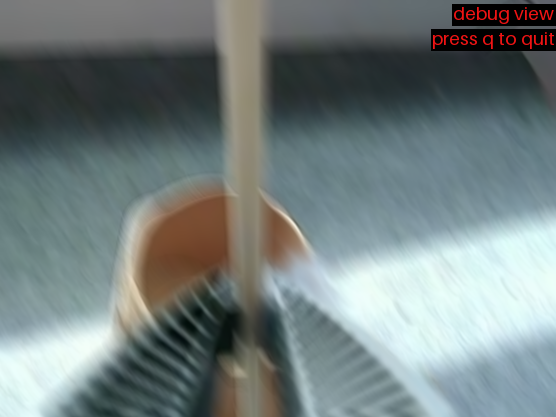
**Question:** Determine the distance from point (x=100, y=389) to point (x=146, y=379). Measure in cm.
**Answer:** 0.8

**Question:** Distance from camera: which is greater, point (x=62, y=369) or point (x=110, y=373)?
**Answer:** point (x=62, y=369)

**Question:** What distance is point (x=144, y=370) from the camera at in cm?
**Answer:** 9.8

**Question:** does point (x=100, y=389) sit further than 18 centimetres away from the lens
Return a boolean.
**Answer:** false

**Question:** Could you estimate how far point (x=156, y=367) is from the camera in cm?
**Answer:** 9.9

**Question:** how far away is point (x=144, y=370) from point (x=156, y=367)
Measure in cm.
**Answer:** 0.2

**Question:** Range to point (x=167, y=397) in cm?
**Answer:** 9.2

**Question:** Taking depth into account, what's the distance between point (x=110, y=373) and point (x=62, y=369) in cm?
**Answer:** 37.2

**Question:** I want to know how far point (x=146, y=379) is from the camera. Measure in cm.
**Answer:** 9.5

